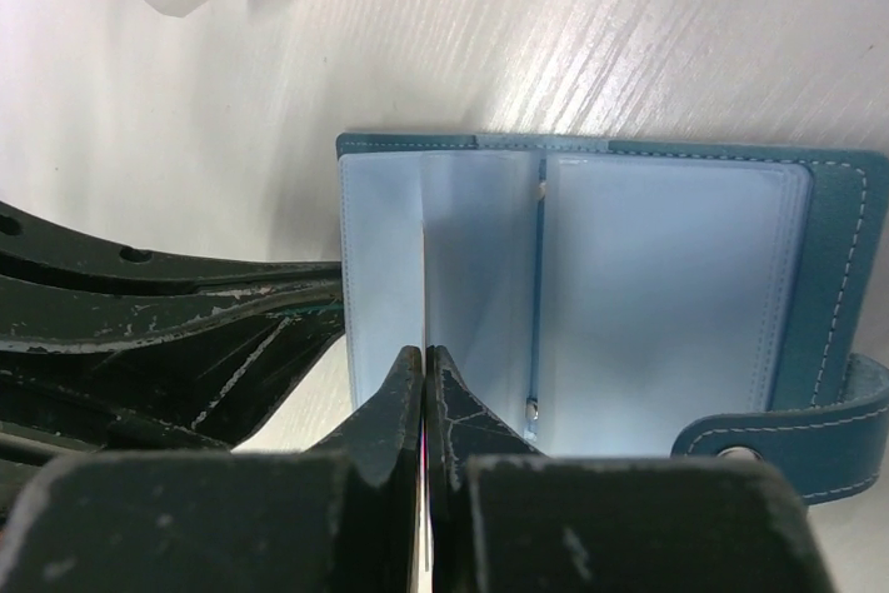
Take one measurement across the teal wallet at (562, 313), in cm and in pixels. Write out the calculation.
Actual span ≈ 13.9 cm
Edges: (345, 303), (854, 327)
Span in pixels = √((854 - 345)² + (327 - 303)²) = 510 px
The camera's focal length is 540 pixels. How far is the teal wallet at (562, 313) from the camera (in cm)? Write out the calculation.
Depth = focal length · actual span / span in pixels = 540 · 13.9 / 510 = 14.7 cm
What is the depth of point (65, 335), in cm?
13.5
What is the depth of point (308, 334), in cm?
19.0
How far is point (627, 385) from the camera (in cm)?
15.4
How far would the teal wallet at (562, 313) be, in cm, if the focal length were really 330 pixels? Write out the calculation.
Depth = focal length · actual span / span in pixels = 330 · 13.9 / 510 = 9.0 cm
